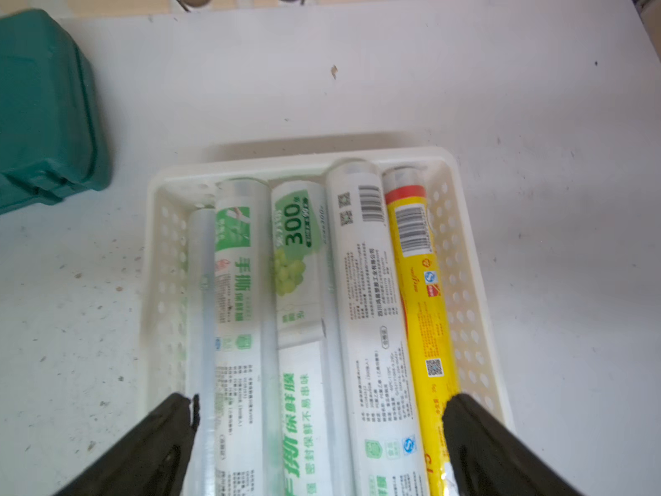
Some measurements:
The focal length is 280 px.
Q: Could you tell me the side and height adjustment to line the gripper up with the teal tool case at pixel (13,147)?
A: 277 millimetres to the left and 52 millimetres up
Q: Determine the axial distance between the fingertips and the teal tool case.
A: approximately 203 millimetres
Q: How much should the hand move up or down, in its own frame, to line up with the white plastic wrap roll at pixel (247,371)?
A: 70 millimetres down
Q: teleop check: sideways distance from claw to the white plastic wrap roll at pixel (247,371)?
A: 51 millimetres to the left
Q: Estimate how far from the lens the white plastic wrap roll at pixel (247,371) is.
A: approximately 194 millimetres
